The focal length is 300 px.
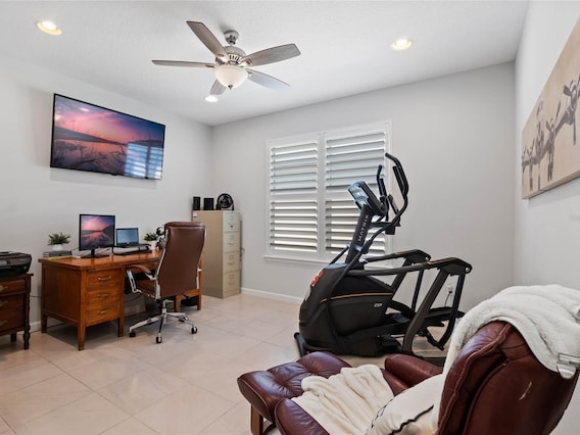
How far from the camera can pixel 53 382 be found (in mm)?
2137

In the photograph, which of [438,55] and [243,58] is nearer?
[243,58]

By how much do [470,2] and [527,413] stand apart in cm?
270

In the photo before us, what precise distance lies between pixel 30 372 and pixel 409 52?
430 centimetres

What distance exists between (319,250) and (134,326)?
2.38 meters

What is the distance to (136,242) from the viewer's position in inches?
148

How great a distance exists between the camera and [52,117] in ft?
10.3

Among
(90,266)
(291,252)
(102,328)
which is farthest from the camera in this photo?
(291,252)

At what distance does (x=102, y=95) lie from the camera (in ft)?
11.8

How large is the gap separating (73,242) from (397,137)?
401 cm

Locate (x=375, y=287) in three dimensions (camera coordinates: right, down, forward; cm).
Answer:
(74, 61, 264)

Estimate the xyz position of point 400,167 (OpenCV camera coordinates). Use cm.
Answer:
(106, -48, 291)

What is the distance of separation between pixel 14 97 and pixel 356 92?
376cm

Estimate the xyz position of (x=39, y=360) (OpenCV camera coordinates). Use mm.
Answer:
(-2127, 1216, 2447)

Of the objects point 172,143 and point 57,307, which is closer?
point 57,307

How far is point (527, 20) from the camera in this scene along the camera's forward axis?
235 centimetres

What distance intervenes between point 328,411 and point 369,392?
0.78ft

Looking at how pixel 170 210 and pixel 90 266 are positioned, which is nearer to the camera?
pixel 90 266

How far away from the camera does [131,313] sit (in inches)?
147

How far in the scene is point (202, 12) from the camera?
7.51ft

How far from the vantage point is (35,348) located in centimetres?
267

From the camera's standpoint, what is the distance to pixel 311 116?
4.22 m

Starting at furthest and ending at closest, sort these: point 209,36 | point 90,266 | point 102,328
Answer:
point 102,328 → point 90,266 → point 209,36
